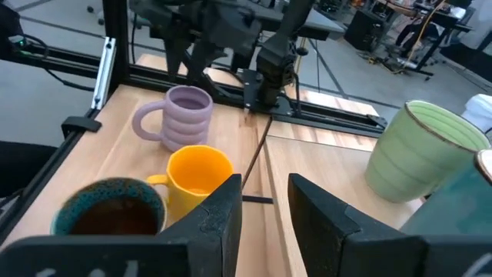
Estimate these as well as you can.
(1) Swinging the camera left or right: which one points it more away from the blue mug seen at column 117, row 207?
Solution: Right.
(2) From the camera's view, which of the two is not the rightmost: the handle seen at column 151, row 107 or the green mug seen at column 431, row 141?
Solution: The handle.
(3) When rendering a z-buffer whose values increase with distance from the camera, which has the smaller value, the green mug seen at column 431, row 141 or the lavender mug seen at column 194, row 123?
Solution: The green mug.
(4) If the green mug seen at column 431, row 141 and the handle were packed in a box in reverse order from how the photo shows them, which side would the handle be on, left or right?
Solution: Right.
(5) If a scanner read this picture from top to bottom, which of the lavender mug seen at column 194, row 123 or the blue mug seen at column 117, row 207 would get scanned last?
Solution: The blue mug.
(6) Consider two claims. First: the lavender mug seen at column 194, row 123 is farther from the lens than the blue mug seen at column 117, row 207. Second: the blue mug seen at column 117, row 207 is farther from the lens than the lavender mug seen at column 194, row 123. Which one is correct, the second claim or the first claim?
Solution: The first claim.
